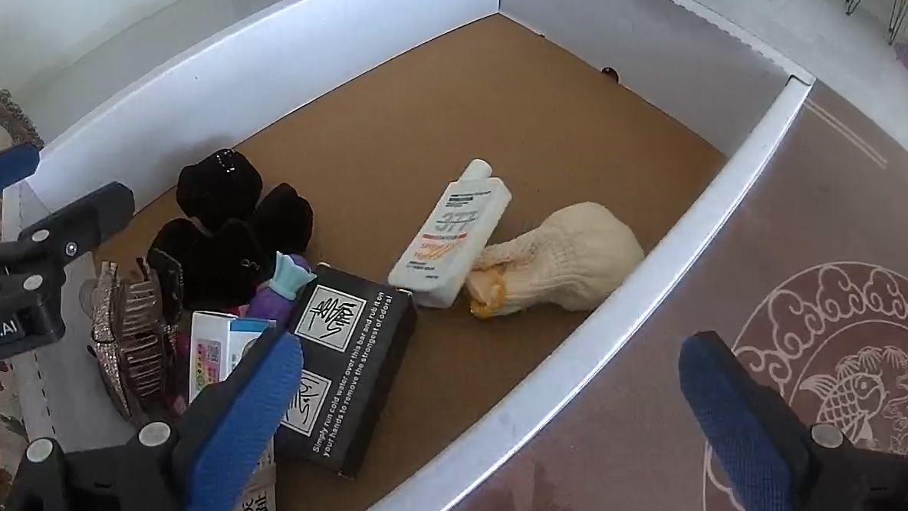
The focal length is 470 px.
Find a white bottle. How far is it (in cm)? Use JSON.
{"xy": [451, 237], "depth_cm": 26.7}
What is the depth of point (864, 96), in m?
1.335
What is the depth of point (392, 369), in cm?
22.5
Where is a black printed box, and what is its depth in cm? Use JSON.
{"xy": [343, 363], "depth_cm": 21.3}
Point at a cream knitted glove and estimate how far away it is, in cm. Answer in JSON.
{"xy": [563, 259], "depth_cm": 24.4}
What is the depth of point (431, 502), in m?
0.124
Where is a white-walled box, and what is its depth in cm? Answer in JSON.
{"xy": [666, 281], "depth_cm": 17.4}
